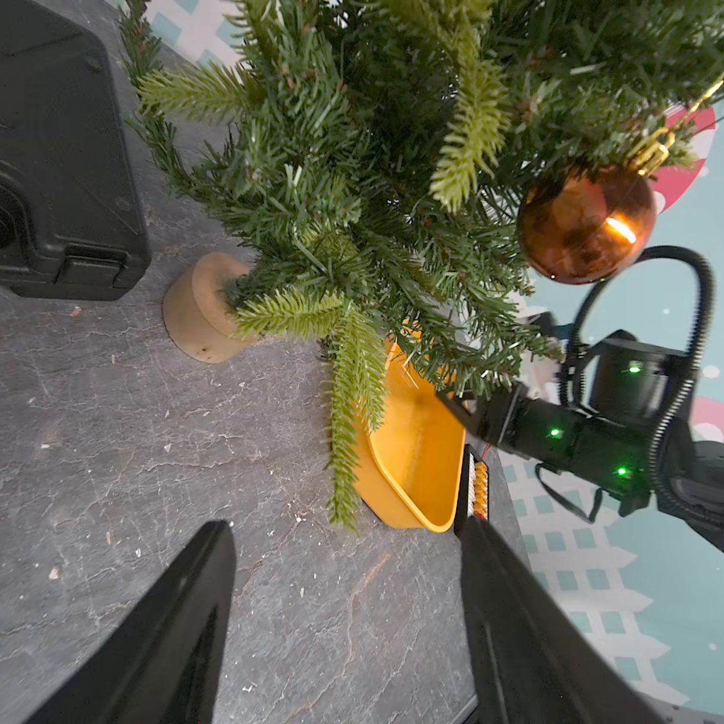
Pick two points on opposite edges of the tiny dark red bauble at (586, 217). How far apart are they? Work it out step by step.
Real size ≈ 3.7 cm
Opposite edges: (577, 177), (600, 279)
Size in the image = sqrt((600 - 577)^2 + (279 - 177)^2) = 105 px
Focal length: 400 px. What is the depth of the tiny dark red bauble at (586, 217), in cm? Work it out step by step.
Depth = focal length * real size / size in the image = 400 * 3.7 / 105 = 14.1 cm
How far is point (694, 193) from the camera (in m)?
0.680
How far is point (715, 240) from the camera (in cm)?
65.2
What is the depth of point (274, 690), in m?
0.298
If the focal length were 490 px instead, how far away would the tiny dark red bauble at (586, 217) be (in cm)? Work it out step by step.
Depth = focal length * real size / size in the image = 490 * 3.7 / 105 = 17.3 cm
